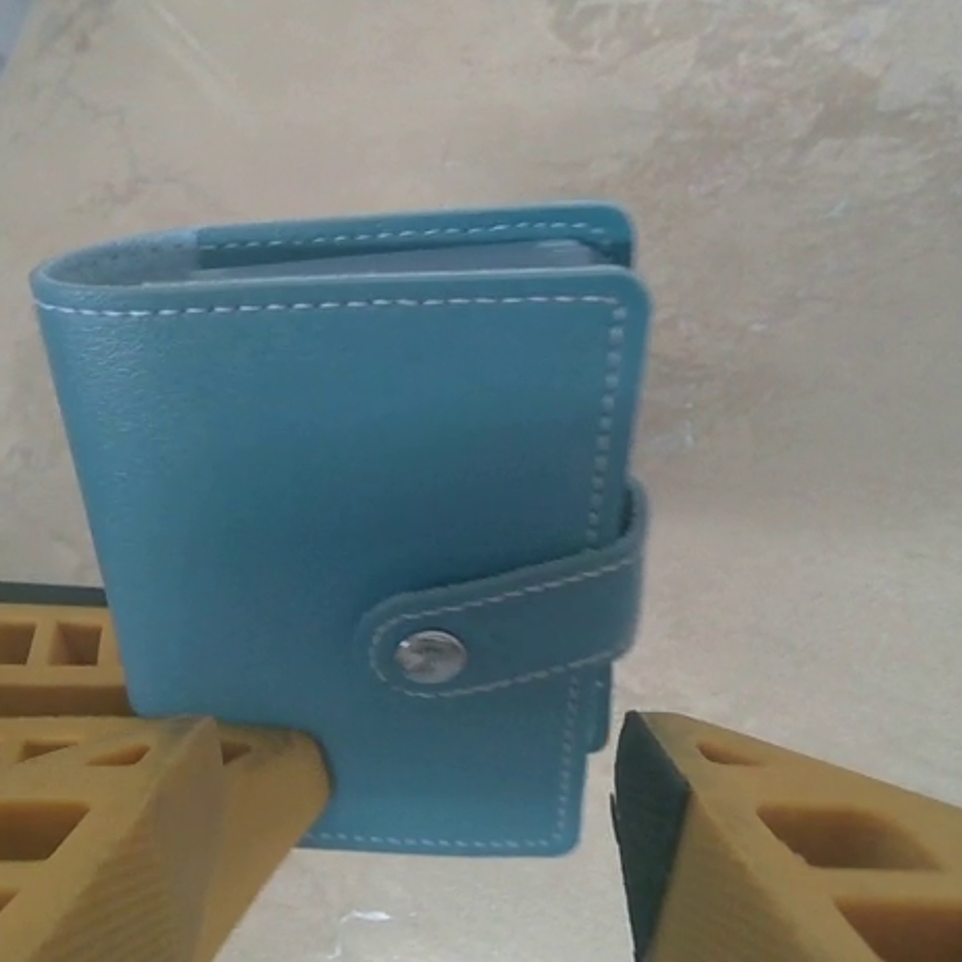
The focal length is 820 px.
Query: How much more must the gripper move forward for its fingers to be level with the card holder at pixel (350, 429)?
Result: 2.2 centimetres
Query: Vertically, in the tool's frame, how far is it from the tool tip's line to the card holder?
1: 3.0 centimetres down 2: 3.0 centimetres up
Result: 2
